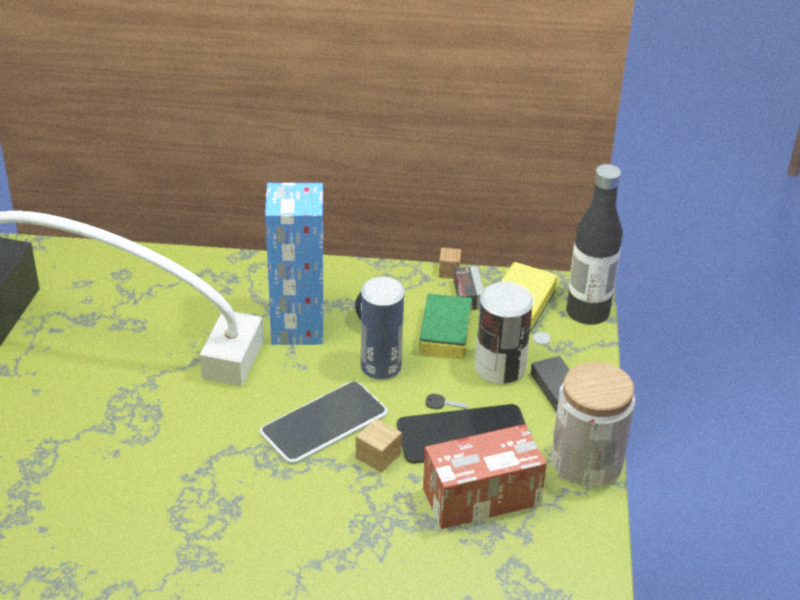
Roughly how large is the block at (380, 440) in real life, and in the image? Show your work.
Physical size ≈ 5.3 cm
Edge pixels: (367, 464), (389, 426)
Apparent size = √((389 − 367)² + (464 − 426)²) = 44 px
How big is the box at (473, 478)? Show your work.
Physical size ≈ 14.5 cm
Edge pixels: (424, 490), (545, 461)
Apparent size = √((545 − 424)² + (490 − 461)²) = 124 px
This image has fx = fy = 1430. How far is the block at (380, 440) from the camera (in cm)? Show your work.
Depth = focal length × physical size / apparent size = 1430 × 5.3 / 44 = 172.2 cm
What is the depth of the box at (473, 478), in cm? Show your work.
Depth = focal length × physical size / apparent size = 1430 × 14.5 / 124 = 167.2 cm
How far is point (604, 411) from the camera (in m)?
1.617
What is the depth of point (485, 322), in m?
1.774
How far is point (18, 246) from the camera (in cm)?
188.4
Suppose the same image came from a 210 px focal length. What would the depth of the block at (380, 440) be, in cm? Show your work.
Depth = focal length × physical size / apparent size = 210 × 5.3 / 44 = 25.3 cm
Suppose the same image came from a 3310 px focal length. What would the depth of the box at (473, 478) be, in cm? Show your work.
Depth = focal length × physical size / apparent size = 3310 × 14.5 / 124 = 387.1 cm
